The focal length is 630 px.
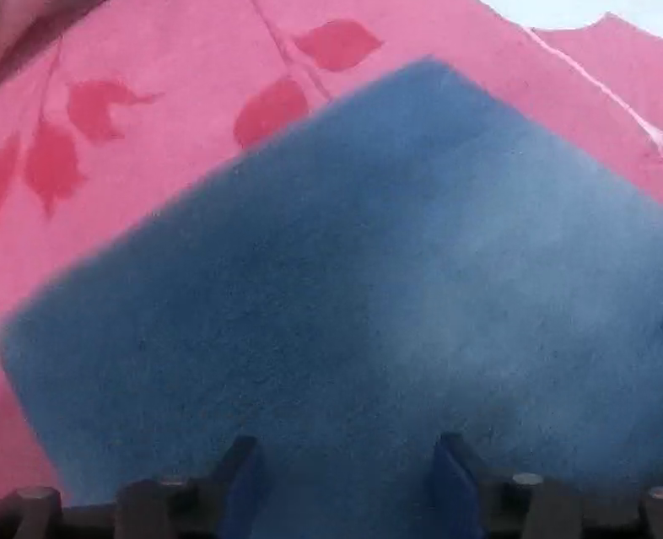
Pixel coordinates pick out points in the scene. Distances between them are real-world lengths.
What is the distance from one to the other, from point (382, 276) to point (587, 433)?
82 mm

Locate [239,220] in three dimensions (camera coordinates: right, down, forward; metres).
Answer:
(-0.032, -0.017, 0.221)

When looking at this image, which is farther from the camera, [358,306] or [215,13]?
[215,13]

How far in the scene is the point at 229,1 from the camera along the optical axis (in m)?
0.403

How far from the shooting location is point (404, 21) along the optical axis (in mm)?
361

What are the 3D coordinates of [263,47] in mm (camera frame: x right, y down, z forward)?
(-41, -133, 363)

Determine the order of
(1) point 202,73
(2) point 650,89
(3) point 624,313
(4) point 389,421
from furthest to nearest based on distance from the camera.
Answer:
(1) point 202,73 → (2) point 650,89 → (3) point 624,313 → (4) point 389,421

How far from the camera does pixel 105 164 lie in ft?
1.052

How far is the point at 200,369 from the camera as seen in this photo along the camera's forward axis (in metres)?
0.173

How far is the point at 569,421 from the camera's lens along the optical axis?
0.156 m

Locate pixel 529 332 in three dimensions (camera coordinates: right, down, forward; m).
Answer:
(0.057, 0.018, 0.175)

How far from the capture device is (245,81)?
0.344 m

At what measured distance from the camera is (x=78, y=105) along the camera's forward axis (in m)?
0.357

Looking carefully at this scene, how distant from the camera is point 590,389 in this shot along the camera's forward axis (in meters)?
0.162

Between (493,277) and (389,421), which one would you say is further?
(493,277)

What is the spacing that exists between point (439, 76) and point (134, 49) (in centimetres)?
21.9

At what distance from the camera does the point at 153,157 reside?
31.7 centimetres

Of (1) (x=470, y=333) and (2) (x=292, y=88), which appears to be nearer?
(1) (x=470, y=333)

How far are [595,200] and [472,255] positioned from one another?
0.183 ft

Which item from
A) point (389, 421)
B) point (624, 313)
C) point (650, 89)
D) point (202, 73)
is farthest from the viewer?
point (202, 73)

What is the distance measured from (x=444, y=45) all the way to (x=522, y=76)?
5.1 centimetres

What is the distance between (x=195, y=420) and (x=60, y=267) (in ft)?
0.513

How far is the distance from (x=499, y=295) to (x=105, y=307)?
12.8 centimetres
